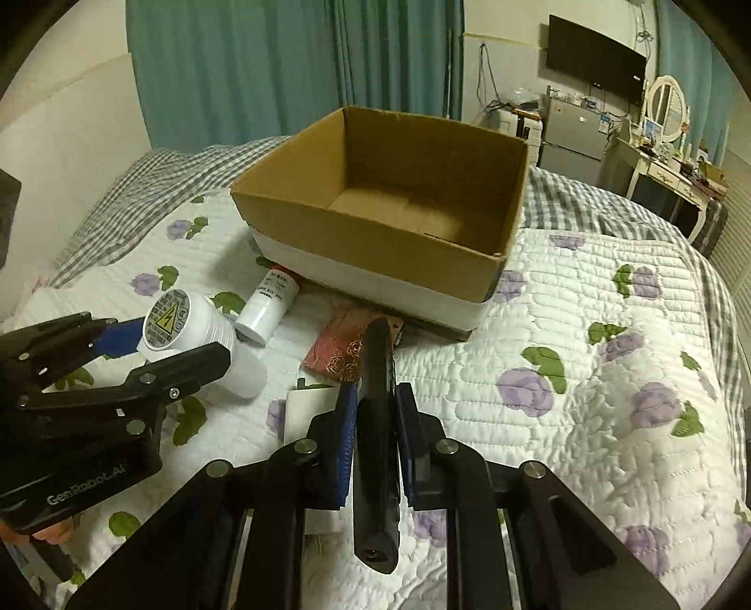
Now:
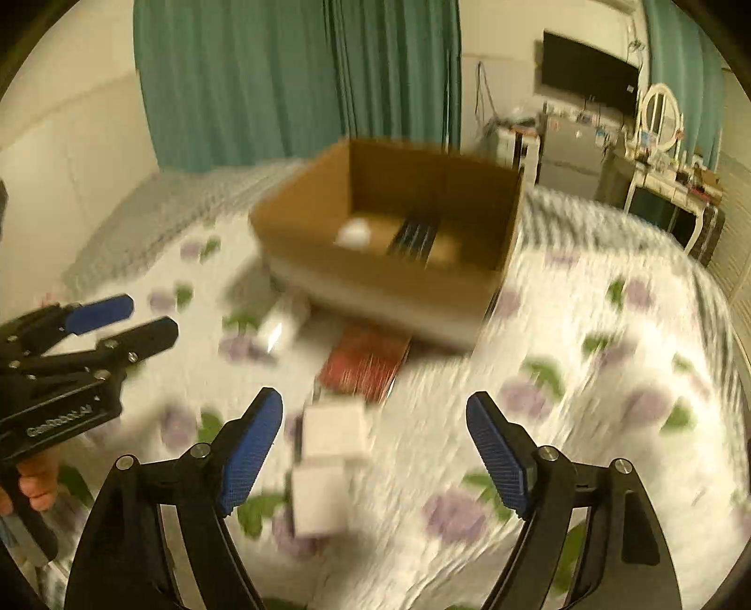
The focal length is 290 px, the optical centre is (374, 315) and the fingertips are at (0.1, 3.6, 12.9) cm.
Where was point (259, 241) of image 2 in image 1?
[244, 214]
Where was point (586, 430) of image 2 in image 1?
[589, 428]
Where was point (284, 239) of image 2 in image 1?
[270, 210]
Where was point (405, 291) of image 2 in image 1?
[399, 268]
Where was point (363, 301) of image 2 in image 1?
[354, 279]
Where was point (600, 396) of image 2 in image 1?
[604, 392]
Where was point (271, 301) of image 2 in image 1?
[257, 280]
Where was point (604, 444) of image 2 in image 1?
[610, 444]
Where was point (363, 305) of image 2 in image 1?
[354, 284]
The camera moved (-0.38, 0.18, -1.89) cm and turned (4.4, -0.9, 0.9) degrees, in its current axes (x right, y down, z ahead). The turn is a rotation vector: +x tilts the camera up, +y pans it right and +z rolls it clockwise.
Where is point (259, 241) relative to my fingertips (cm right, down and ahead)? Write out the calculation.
Match in image 1: (244, 214)
Lens distortion: too large to triangulate
Depth ≈ 23.8 cm
Right of the camera ≈ -10.2 cm
Down from the camera ≈ -6.6 cm
From the fingertips = (right, down, depth) − fingertips = (-10.2, -6.6, 23.8) − (0.1, 3.6, 12.9) = (-10.3, -10.2, 10.9) cm
Between the fingers? no
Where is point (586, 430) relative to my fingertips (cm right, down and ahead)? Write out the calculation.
Match in image 1: (589, 428)
Lens distortion: too large to triangulate
Depth ≈ 16.1 cm
Right of the camera ≈ 15.8 cm
Down from the camera ≈ 8.6 cm
From the fingertips = (right, down, depth) − fingertips = (15.8, 8.6, 16.1) − (0.1, 3.6, 12.9) = (15.7, 5.0, 3.2) cm
Between the fingers? no
